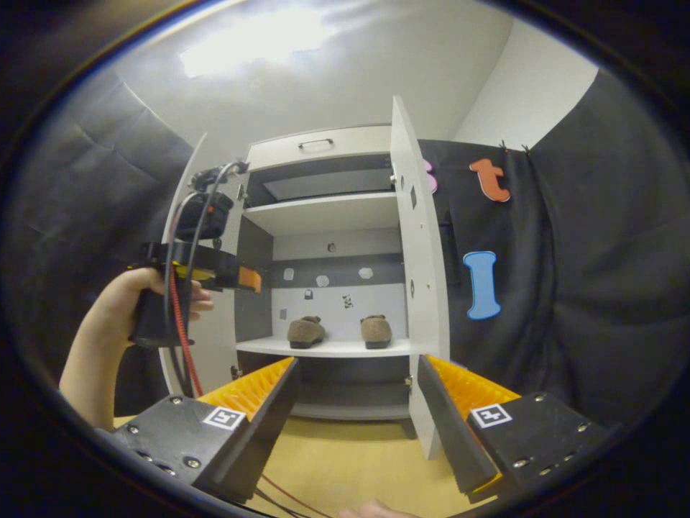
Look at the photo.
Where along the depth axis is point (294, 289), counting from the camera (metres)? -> 0.857
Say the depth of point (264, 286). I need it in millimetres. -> 814
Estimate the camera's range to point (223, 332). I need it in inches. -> 19.8
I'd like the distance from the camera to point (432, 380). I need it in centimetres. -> 10.5
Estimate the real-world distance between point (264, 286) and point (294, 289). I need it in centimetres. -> 11.4
